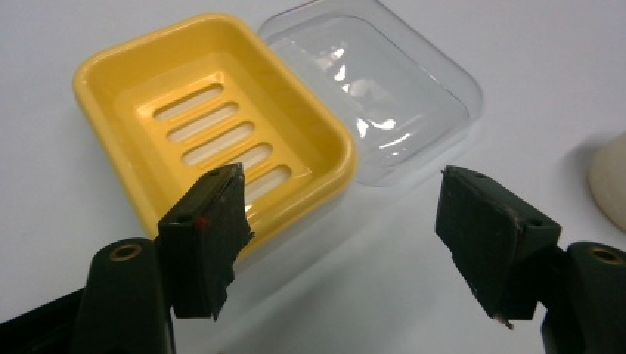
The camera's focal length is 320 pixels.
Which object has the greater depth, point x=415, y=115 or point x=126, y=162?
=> Point x=415, y=115.
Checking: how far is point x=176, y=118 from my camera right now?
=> Around 17.4 cm.
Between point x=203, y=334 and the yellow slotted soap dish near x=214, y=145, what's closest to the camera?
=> Point x=203, y=334.
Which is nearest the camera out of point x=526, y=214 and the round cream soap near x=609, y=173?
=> Point x=526, y=214.
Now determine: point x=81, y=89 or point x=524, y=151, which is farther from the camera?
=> Point x=524, y=151.
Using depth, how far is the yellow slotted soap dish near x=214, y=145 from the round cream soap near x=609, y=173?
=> Around 20.7 cm.
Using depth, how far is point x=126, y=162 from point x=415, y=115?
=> Around 16.0 cm.
